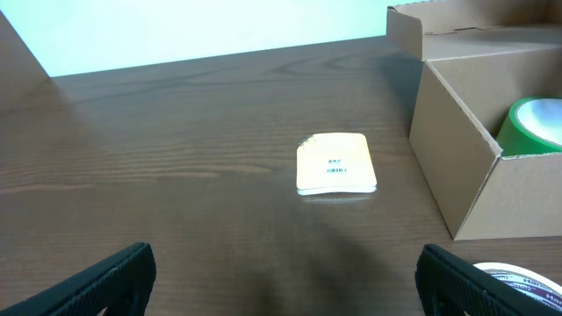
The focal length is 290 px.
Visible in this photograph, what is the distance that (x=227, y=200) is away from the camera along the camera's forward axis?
0.993 ft

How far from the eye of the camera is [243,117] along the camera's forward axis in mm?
414

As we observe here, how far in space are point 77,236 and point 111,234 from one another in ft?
0.126

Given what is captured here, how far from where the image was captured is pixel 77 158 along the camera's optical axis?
39.1 centimetres

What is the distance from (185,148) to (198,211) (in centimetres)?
11.3

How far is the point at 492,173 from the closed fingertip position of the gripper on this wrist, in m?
0.160

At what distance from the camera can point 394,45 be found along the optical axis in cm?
52.5

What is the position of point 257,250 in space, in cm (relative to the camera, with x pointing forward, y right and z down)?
(25.6, -2.3, 8.3)

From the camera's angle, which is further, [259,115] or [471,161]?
[259,115]

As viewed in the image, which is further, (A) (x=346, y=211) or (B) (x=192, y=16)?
(B) (x=192, y=16)

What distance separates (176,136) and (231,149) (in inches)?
3.65

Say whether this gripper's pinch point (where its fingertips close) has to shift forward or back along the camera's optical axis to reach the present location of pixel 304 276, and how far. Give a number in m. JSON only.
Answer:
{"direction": "forward", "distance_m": 0.138}

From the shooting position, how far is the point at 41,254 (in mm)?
281

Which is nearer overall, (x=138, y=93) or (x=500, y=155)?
(x=500, y=155)

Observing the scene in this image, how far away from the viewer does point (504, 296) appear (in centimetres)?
6.1

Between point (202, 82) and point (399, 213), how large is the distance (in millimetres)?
400

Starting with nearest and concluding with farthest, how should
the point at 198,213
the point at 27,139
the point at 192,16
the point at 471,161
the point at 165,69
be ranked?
the point at 471,161 → the point at 198,213 → the point at 27,139 → the point at 192,16 → the point at 165,69

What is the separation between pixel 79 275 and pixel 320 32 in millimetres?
580

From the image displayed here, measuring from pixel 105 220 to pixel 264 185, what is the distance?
0.175m

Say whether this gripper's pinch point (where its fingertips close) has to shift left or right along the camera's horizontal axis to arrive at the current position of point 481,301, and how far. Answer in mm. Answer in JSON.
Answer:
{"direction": "right", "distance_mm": 47}

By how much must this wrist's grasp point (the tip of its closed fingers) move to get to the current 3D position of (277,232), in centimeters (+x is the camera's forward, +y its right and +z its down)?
(17.2, -0.5, 3.5)

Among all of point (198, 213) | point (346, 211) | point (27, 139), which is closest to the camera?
point (346, 211)

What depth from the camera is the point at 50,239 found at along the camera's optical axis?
0.965 ft

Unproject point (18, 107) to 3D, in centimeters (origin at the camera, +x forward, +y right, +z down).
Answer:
(53.6, -50.3, -9.7)

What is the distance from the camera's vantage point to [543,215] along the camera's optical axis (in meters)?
0.210

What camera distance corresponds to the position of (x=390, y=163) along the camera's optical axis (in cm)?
31.2

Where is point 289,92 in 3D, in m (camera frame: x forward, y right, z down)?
(0.448, 0.009, -0.103)
